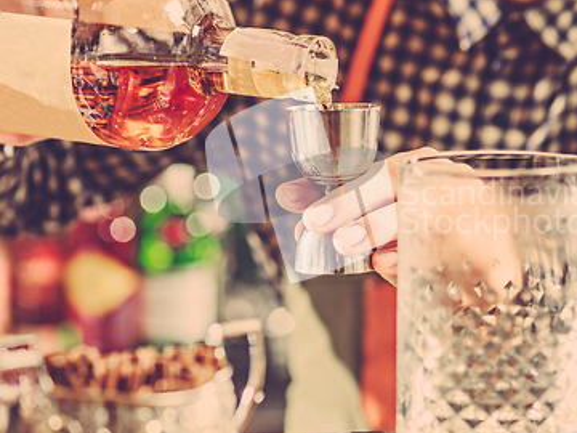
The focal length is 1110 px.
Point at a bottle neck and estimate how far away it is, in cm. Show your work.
Pixel: (278, 63)
Edges: (217, 53), (335, 74)
Span in the image = √((335 − 217)² + (74 − 53)²) = 120 px
Physical span ≈ 5.7 cm
Depth = focal length × physical span / span in the image = 1110 × 5.7 / 120 = 52.7 cm
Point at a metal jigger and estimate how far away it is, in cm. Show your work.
Pixel: (332, 169)
Edges: (326, 273), (337, 103)
Span in the image = √((337 − 326)² + (273 − 103)²) = 170 px
Physical span ≈ 7.7 cm
Depth = focal length × physical span / span in the image = 1110 × 7.7 / 170 = 50.3 cm
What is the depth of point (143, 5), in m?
0.587
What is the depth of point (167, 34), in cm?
59.2
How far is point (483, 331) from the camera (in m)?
0.409
